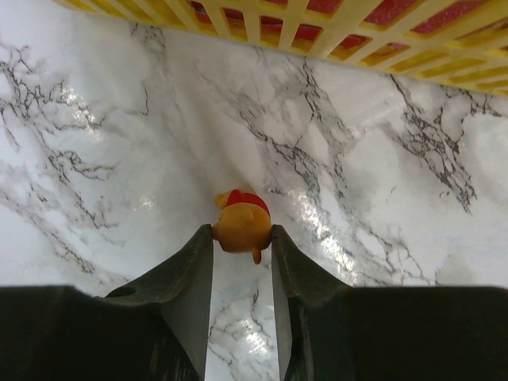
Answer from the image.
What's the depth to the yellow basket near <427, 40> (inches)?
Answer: Approximately 4.1 inches
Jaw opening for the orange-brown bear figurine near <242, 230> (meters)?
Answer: Approximately 0.025 meters
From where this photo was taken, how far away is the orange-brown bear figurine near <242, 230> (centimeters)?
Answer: Approximately 13.7 centimeters
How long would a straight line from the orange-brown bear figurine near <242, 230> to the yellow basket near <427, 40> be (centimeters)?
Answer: Approximately 9.9 centimeters
